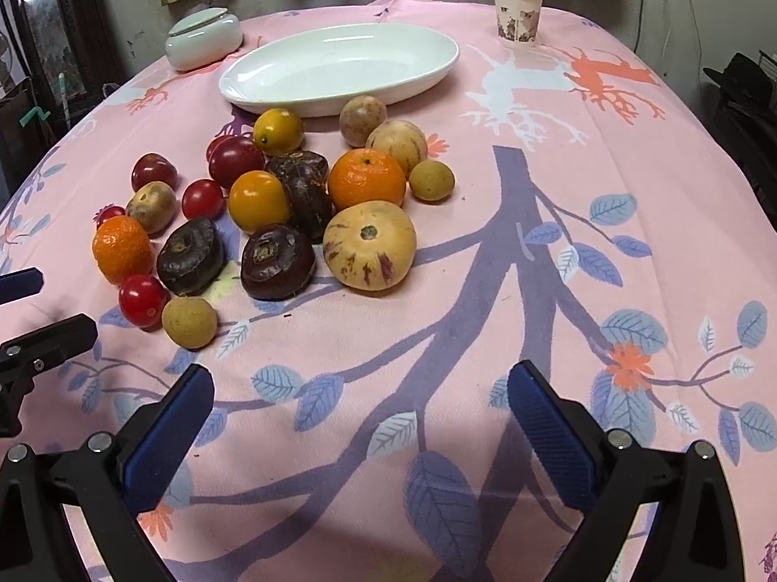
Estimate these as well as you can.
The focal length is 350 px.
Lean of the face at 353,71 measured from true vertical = 90 degrees
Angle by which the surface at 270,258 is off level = 10 degrees
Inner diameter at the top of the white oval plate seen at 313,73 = 24.1 cm
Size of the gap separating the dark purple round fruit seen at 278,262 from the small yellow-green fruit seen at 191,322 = 2.0 cm
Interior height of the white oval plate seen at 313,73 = 3.1 cm
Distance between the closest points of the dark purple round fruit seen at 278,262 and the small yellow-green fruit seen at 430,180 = 7.3 cm
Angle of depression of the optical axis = 57 degrees
